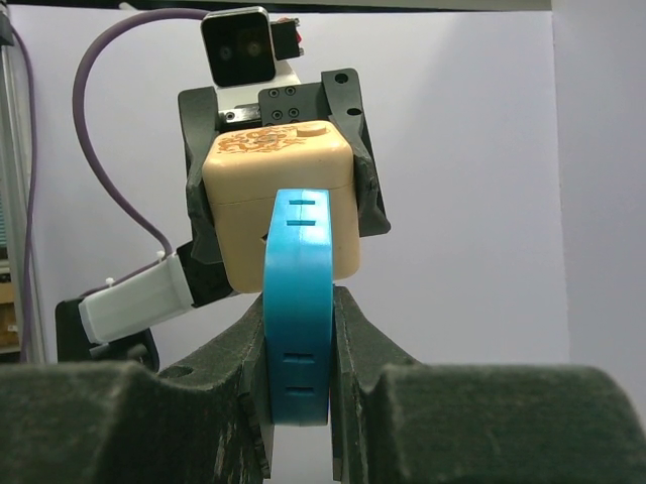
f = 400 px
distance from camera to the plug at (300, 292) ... 9.6 centimetres
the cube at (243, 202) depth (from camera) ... 14.5 centimetres
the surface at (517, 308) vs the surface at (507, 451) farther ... the surface at (517, 308)
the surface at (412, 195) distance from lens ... 78.0 centimetres
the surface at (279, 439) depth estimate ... 76.8 centimetres
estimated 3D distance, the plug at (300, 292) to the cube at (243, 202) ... 6.1 centimetres
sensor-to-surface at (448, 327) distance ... 81.2 centimetres
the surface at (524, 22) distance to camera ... 79.2 centimetres
